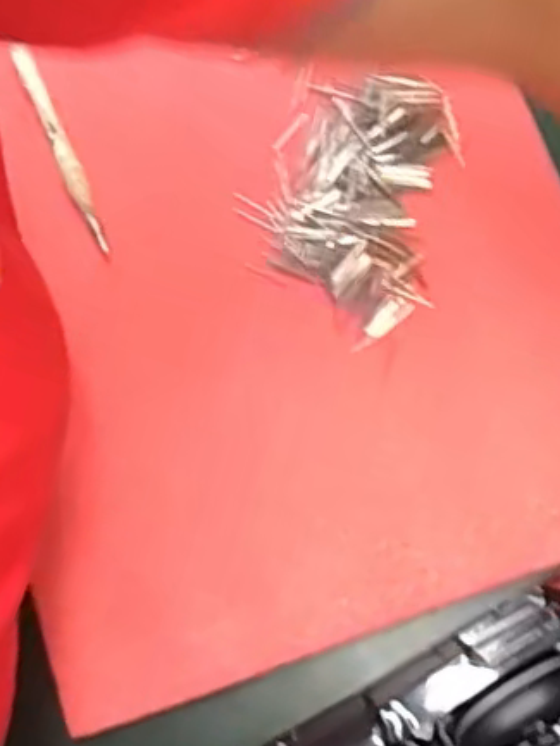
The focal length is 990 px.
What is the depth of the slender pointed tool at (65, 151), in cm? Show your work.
Edges: (17, 44), (108, 257)
Real span across the view ≈ 9.9 cm
Span in the image = √((108 − 17)² + (257 − 44)²) = 232 px
Depth = focal length × real span ÷ span in the image = 990 × 9.9 ÷ 232 = 42.2 cm
